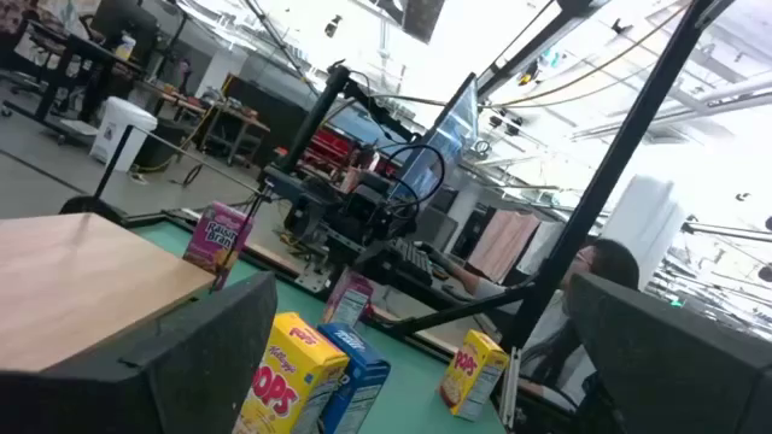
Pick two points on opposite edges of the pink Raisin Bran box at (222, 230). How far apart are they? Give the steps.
Real span ≈ 9.2 cm
Endpoints: (204, 268), (233, 208)
Span in pixels = √((233 − 204)² + (268 − 208)²) = 67 px
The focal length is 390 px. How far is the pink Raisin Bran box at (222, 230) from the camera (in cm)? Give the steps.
Distance from the camera = focal length × real span ÷ span in pixels = 390 × 9.2 ÷ 67 = 53.6 cm
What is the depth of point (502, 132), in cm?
452.3
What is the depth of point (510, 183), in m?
4.495
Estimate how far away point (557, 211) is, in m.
4.400
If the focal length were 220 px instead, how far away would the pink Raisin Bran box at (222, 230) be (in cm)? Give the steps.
Distance from the camera = focal length × real span ÷ span in pixels = 220 × 9.2 ÷ 67 = 30.2 cm
